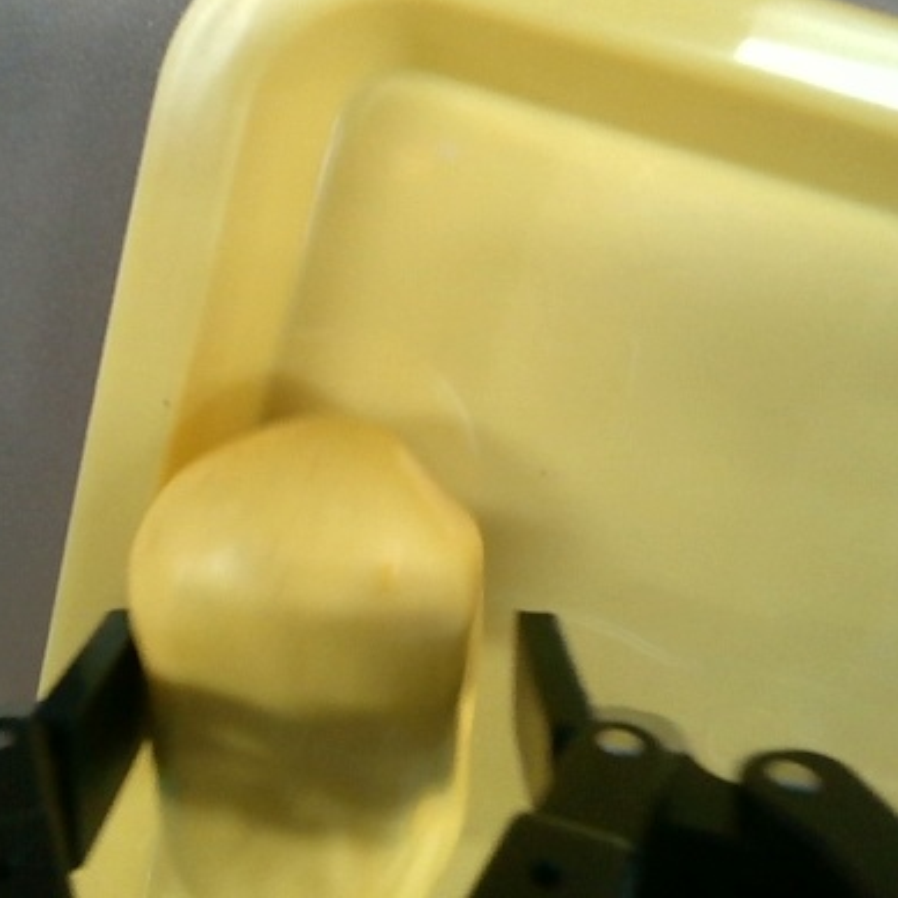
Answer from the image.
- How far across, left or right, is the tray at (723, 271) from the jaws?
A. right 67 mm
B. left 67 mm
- A.
